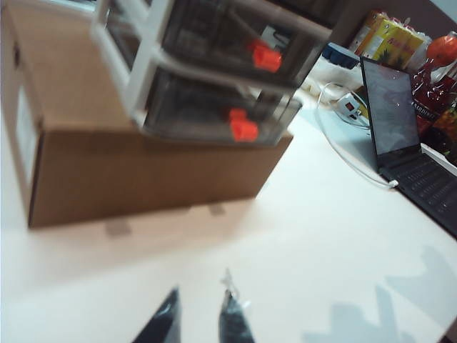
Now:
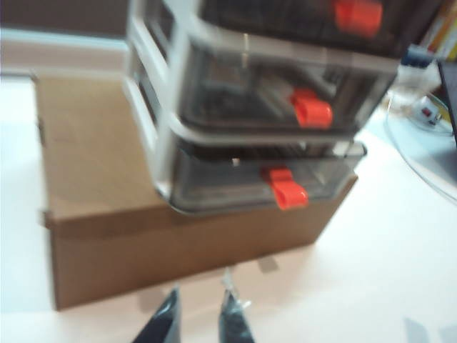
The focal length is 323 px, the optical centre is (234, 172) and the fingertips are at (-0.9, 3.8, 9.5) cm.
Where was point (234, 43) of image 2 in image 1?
out of view
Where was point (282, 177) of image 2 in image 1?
[239, 116]
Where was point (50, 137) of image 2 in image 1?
[29, 59]
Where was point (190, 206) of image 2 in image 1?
[163, 132]
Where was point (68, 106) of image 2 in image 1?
[40, 37]
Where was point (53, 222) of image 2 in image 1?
[42, 127]
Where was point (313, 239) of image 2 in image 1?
[255, 193]
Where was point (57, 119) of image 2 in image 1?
[32, 46]
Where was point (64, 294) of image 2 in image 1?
[40, 212]
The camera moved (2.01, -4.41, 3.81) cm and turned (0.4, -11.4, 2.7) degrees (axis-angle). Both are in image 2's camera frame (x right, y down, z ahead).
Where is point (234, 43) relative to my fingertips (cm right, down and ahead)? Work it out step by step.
In image 1: out of view, so can't triangulate
Depth by eye ≈ 14.2 cm
Right of the camera = (x − centre x) × depth ÷ focal length = (234 − 234) × 14.2 ÷ 323 = 0.0 cm
Down from the camera = (y − centre y) × depth ÷ focal length = (43 − 172) × 14.2 ÷ 323 = -5.7 cm
From the fingertips = (right, down, depth) − fingertips = (0.0, -5.7, 14.2) − (-0.9, 3.8, 9.5) = (0.9, -9.5, 4.7) cm
Between the fingers? no
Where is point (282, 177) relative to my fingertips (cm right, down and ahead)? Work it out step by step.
In image 1: (239, 116)
Lens distortion: small
Without the rotation = (239, 116) rotated by (-0.4, 11.4, -2.7) degrees = (302, 115)
Parallax in y = 115 − 177 = -62 px
Pixels from centre = 115 − 172 = -57 px
Depth = (focal length × move down − pixels from centre × move ahead) ÷ parallax = (323 × (-4.41) − (-57) × 3.81) ÷ (-62) = (-1424.43 − (-217.17)) ÷ (-62) = -1207.26 ÷ (-62) = 19.5 cm
Right of the camera = (x − centre x) × depth ÷ focal length = (282 − 234) × 19.5 ÷ 323 = 2.9 cm
Down from the camera = (y − centre y) × depth ÷ focal length = (177 − 172) × 19.5 ÷ 323 = 0.3 cm
From the fingertips = (right, down, depth) − fingertips = (2.9, 0.3, 19.5) − (-0.9, 3.8, 9.5) = (3.8, -3.5, 10.0) cm
Between the fingers? no
